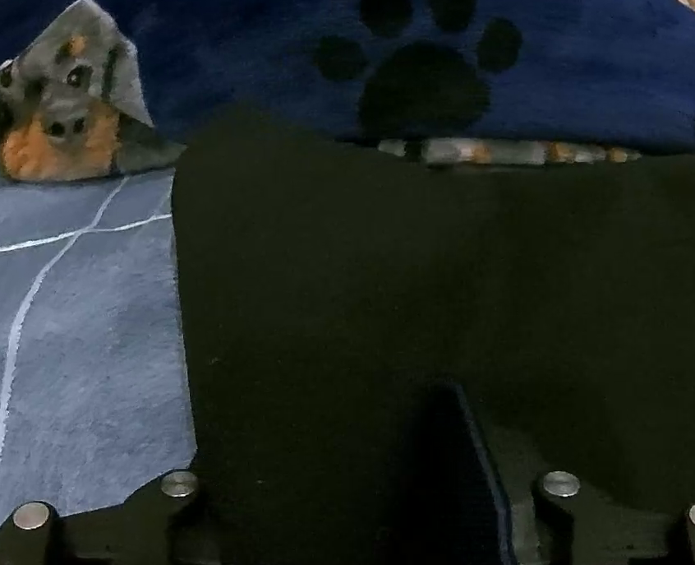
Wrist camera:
Operator: Please tell me the depth of the surface at (21, 231) as seen from the camera.
Robot: About 17.6 centimeters
Operator: Please tell me the depth of the surface at (76, 293) as seen from the camera.
Robot: About 15.6 centimeters
Operator: Please tell me the depth of the surface at (419, 214) as seen from the camera.
Robot: About 14.2 centimeters
Operator: Please tell me the depth of the surface at (289, 58) as seen from the camera.
Robot: About 17.3 centimeters
Operator: Please tell me the depth of the surface at (661, 217) as seen from the camera.
Robot: About 14.7 centimeters
